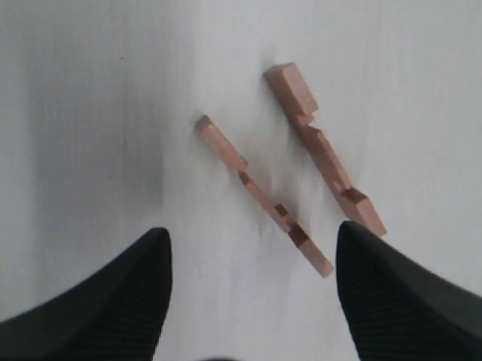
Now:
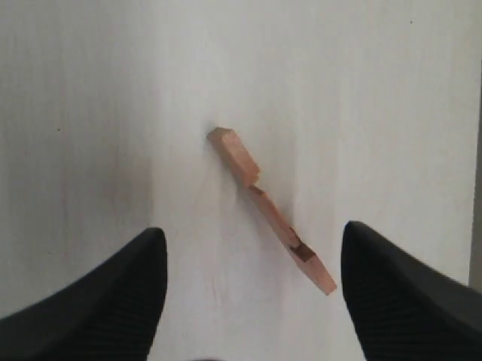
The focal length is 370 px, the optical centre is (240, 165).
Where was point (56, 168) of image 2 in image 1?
[119, 95]
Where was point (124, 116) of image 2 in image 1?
[184, 47]
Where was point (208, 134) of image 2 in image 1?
[265, 71]
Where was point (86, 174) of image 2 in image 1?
[146, 103]
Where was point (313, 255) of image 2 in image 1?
[364, 198]
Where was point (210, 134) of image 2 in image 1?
[267, 71]
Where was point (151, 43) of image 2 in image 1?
out of view
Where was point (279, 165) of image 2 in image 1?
[334, 109]
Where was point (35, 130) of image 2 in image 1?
[101, 56]
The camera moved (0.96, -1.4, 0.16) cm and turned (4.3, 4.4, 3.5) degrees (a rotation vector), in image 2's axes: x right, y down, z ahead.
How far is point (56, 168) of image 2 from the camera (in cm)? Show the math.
Same point in image 1: (119, 95)
Lens distortion: small
Corrected for the turn = (119, 95) rotated by (-4.3, -4.4, -3.5) degrees = (85, 130)
Parallax in y = 130 − 168 = -38 px
Pixels from centre = 130 − 165 = -35 px
Depth = (focal length × move down − pixels from centre × move ahead) / parallax = (370 × (-1.4) − (-35) × 0.16) / (-38) = (-518 − (-5.6)) / (-38) = -512.4 / (-38) = 13.5 cm
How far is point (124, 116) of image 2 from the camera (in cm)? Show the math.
Same point in image 1: (184, 47)
Lens distortion: small
Corrected for the turn = (184, 47) rotated by (-4.3, -4.4, -3.5) degrees = (150, 80)
Parallax in y = 80 − 116 = -36 px
Pixels from centre = 80 − 165 = -85 px
Depth = (focal length × move down − pixels from centre × move ahead) / parallax = (370 × (-1.4) − (-85) × 0.16) / (-36) = (-518 − (-13.6)) / (-36) = -504.4 / (-36) = 14.0 cm
